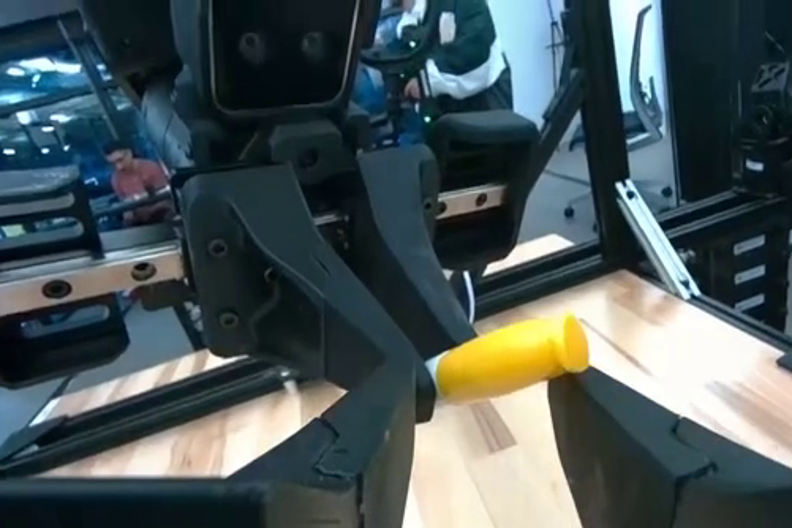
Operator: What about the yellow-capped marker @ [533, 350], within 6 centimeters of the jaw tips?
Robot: yep
